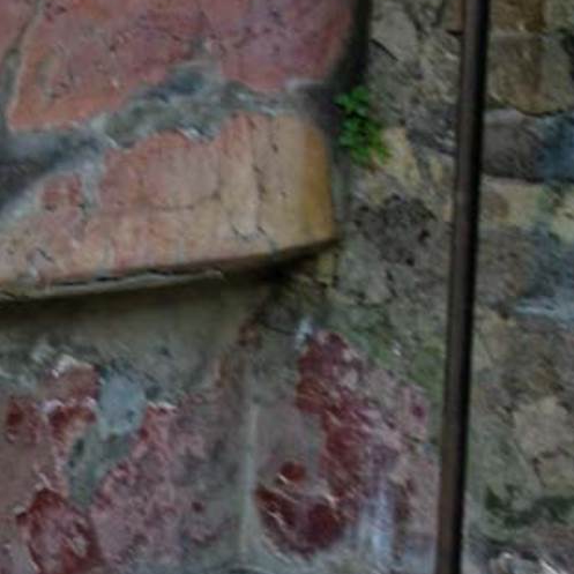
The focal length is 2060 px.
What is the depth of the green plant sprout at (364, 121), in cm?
350.0
